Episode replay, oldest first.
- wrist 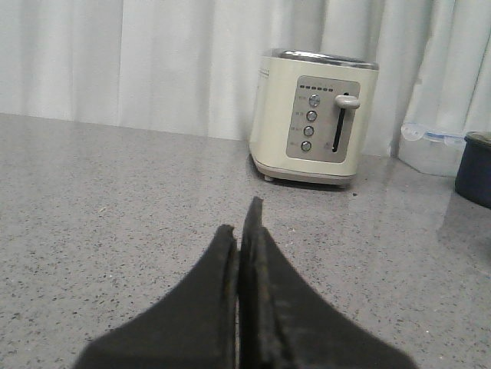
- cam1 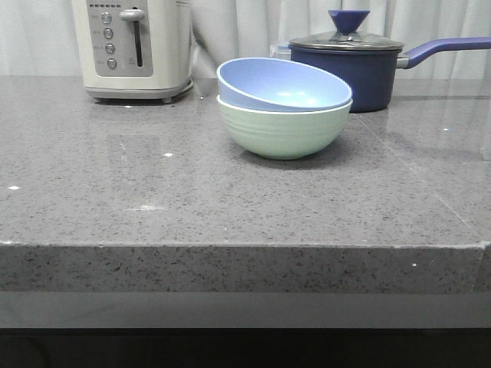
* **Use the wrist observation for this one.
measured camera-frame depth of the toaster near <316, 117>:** 493 mm
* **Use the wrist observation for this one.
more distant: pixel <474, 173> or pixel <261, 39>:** pixel <261, 39>
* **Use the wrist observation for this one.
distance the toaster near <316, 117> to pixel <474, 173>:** 268 mm
